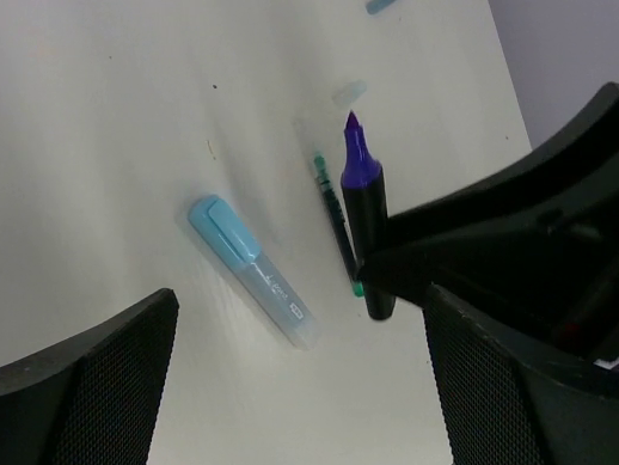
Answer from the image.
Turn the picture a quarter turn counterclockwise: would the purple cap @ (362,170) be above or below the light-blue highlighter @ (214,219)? Above.
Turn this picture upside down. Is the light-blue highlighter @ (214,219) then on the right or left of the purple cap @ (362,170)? Right.
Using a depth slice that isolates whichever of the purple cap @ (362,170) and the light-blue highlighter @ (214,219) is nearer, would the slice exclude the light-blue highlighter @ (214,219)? Yes.
